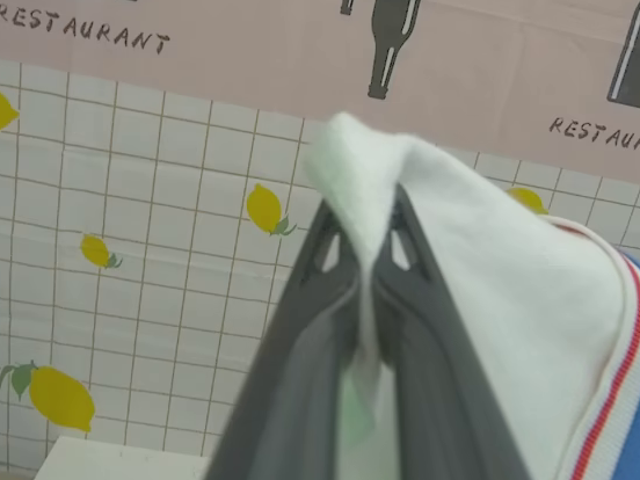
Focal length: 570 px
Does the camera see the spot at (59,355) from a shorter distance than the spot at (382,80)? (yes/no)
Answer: no
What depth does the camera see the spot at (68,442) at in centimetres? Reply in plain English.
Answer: Roughly 77.8 cm.
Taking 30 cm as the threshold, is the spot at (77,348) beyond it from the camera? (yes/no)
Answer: yes
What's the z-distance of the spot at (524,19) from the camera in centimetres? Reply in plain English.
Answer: It's roughly 56.0 cm from the lens.
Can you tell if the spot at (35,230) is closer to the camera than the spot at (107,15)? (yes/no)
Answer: no
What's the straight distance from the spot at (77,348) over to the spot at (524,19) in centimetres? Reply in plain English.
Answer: My estimate is 64.7 cm.
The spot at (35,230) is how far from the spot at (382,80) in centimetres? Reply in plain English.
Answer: Around 42.4 cm.
